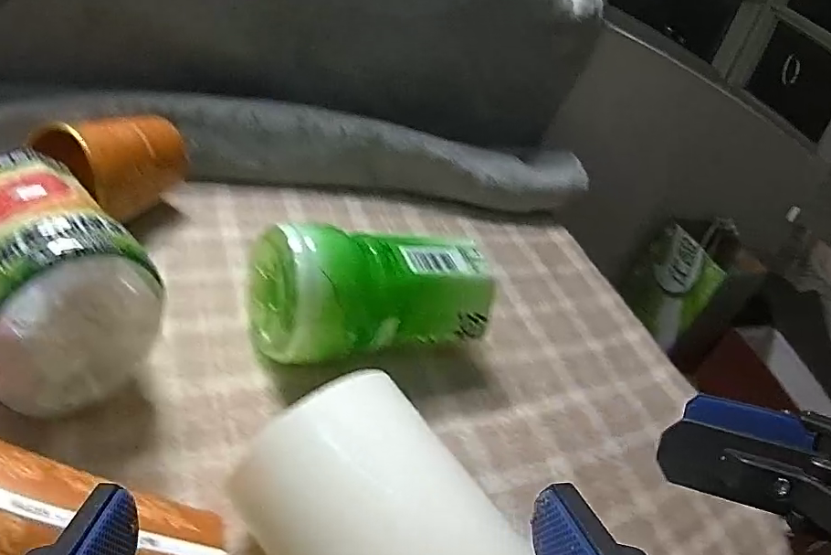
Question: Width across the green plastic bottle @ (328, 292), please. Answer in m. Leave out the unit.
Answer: 0.055

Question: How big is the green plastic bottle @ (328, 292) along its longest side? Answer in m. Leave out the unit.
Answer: 0.125

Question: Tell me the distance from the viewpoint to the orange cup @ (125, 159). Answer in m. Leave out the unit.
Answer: 0.274

